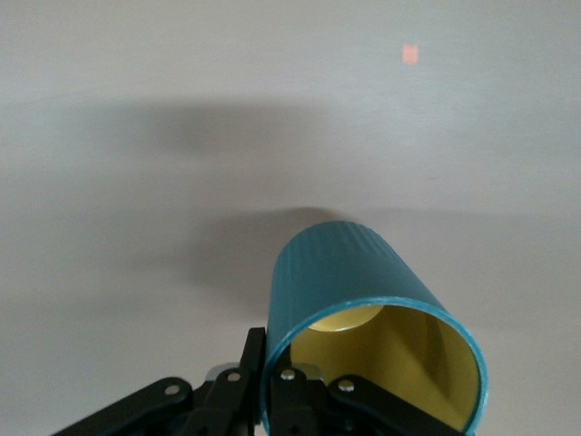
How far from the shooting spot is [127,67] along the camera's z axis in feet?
0.743

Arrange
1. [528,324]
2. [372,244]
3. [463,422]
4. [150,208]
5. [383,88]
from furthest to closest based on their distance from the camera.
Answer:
1. [528,324]
2. [150,208]
3. [383,88]
4. [372,244]
5. [463,422]

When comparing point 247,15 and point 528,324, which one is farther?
point 528,324

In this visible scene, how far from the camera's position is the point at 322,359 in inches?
8.53

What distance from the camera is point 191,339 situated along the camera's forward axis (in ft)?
0.937

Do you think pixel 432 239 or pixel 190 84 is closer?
pixel 190 84

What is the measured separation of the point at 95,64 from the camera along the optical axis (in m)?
0.226

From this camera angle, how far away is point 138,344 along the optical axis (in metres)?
0.288

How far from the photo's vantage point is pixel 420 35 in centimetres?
21.7

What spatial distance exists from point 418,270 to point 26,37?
308 mm

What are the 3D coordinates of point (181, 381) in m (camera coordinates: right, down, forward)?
(-0.036, 0.053, 0.114)

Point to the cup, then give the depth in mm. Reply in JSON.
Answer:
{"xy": [349, 272], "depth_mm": 150}

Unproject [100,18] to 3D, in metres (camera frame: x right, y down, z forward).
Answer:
(-0.121, -0.126, 0.218)

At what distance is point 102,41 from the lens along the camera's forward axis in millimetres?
222

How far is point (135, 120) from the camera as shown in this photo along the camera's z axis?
23.6 centimetres

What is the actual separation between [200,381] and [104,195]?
0.172 metres

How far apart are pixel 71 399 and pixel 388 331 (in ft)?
0.931

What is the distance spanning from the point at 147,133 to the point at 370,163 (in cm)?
15.4
